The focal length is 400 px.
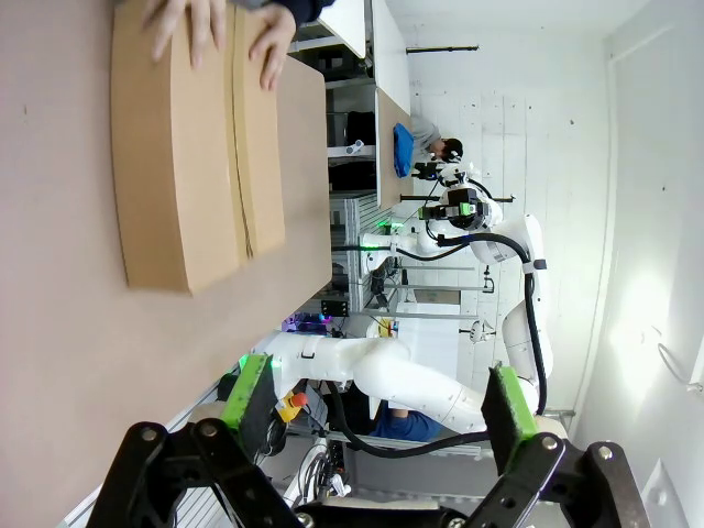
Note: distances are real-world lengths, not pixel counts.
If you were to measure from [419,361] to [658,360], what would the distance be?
1.68 meters

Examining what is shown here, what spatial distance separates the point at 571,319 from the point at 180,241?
3.41 meters

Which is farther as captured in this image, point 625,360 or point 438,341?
point 625,360

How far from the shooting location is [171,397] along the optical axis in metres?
0.52

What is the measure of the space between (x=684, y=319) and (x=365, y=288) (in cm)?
198.8

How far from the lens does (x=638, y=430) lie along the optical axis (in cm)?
215.9

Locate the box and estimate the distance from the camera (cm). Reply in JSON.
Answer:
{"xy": [186, 154], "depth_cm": 40.1}

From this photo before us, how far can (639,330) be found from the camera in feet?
7.71

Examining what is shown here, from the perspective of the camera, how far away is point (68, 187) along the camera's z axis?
34.7 cm

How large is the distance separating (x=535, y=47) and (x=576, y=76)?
422 mm

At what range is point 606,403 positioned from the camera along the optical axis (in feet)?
8.89

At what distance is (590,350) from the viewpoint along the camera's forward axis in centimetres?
305.6

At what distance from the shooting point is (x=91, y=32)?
332 millimetres

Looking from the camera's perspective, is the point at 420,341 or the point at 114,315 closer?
the point at 114,315

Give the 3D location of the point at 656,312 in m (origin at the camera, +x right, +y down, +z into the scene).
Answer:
(2.066, 0.292, 2.145)

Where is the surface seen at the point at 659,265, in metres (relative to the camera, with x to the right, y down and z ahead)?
(2.084, -0.029, 2.139)

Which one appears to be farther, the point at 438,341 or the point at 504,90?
the point at 504,90

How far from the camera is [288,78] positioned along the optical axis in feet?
2.75
